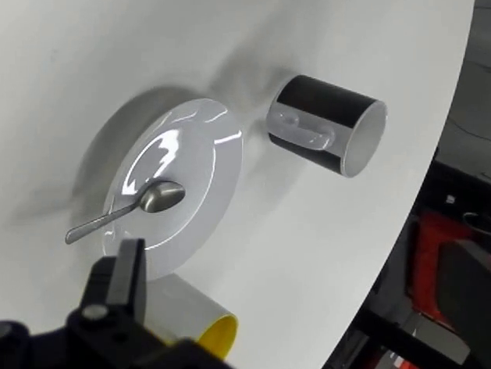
the black-and-white mug at column 325, row 119 overall length ... 125 mm
distance from the spoon at column 161, row 193 to the white plate at column 186, row 152 ... 47 mm
depth to the black-and-white mug at column 325, row 119 ... 551 mm
